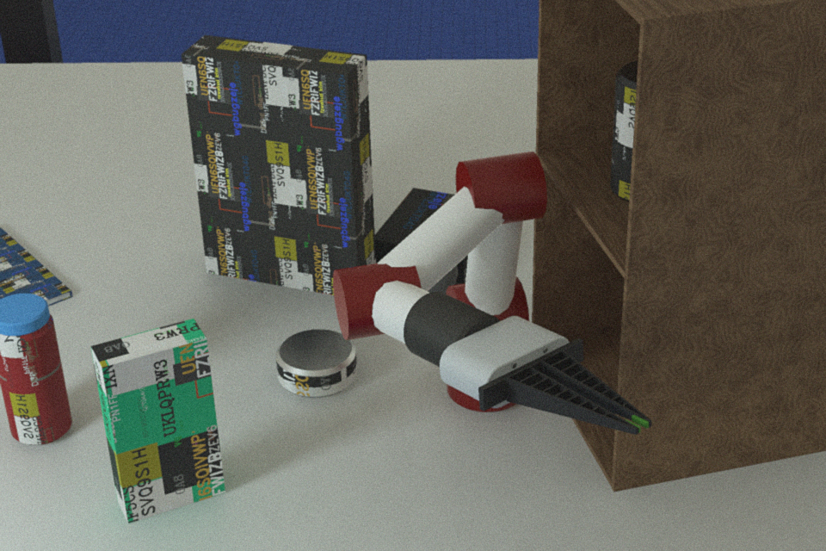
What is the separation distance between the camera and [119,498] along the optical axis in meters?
1.360

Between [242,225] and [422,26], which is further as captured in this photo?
[422,26]

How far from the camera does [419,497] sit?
137.1cm

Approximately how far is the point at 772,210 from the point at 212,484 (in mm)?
576

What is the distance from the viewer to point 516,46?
4681mm

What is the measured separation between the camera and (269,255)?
1679 millimetres

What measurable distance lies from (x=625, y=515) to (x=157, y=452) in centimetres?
43.8

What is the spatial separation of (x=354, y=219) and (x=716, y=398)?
0.474m

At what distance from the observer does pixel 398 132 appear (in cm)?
203.8

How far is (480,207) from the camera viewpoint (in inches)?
51.49

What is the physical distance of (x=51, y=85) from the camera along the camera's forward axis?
2.203 m

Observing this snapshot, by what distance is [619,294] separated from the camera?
155.8cm

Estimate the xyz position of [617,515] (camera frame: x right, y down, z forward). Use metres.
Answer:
(0.191, 0.223, 1.343)

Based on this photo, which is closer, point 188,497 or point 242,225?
point 188,497

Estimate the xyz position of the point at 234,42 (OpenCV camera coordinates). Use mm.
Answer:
(-198, -259, 1600)

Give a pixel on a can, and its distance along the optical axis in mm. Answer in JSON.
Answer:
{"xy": [316, 363], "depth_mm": 1501}

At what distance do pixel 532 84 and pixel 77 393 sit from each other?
36.53 inches

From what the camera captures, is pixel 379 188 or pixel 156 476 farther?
pixel 379 188
